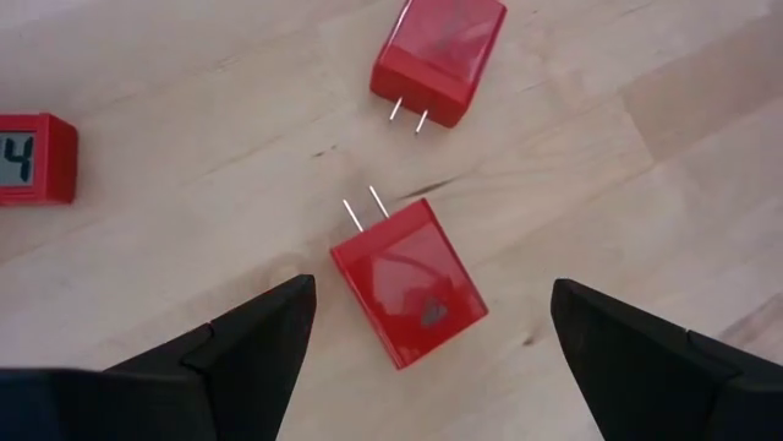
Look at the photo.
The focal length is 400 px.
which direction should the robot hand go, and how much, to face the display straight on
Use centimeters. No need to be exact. Left 15 cm and up 3 cm
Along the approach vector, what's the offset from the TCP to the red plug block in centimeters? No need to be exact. 4 cm
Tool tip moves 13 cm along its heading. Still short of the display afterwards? No
